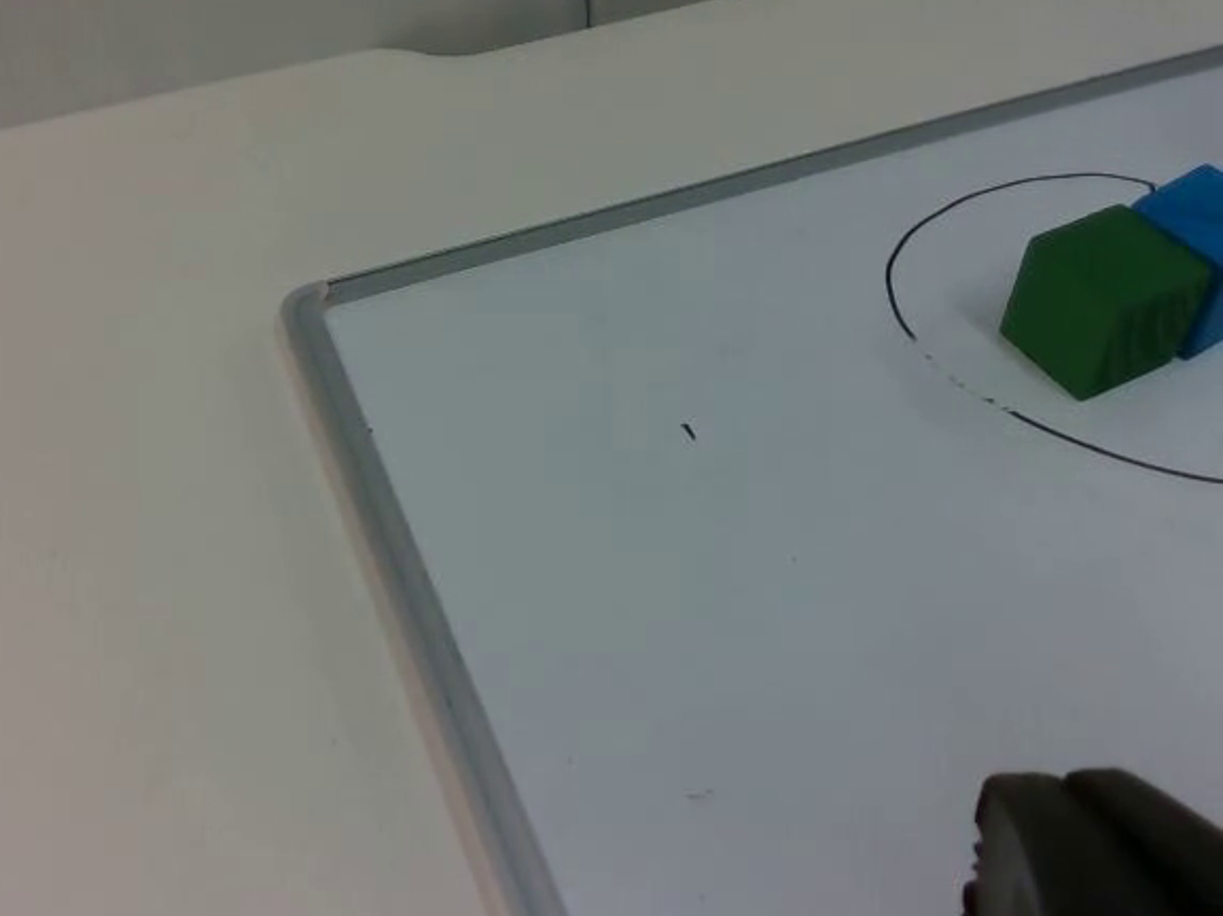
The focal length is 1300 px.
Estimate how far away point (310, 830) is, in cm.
41.2
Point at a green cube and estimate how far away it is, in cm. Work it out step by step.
Location: (1107, 297)
Edge pixels: (1050, 374), (1151, 226)
Apparent span = sqrt((1151 - 1050)^2 + (374 - 226)^2) = 179 px
Actual span: about 6.9 cm
Depth = focal length * actual span / apparent span = 1300 * 6.9 / 179 = 50.1 cm
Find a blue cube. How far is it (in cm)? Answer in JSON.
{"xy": [1183, 208], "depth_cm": 53.4}
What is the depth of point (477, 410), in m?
0.537
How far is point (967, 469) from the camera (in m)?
0.512
